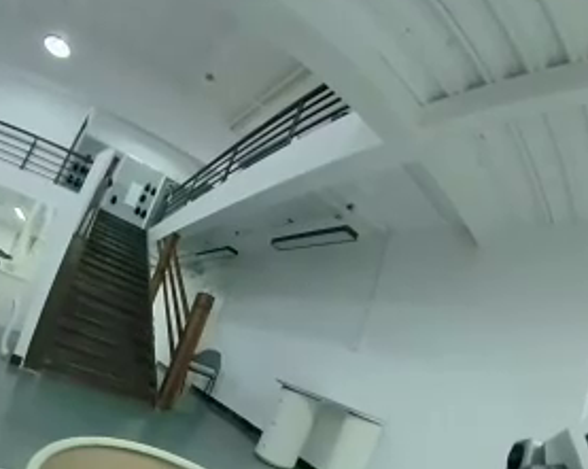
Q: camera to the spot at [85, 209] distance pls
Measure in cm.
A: About 240 centimetres.
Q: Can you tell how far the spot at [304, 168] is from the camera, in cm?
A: About 269 centimetres.
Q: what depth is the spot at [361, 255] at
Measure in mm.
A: About 3449 millimetres.
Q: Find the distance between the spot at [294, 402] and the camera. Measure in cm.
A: About 247 centimetres.
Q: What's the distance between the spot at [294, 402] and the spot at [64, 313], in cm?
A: About 240 centimetres.
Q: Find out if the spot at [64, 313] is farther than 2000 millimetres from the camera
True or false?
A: True.
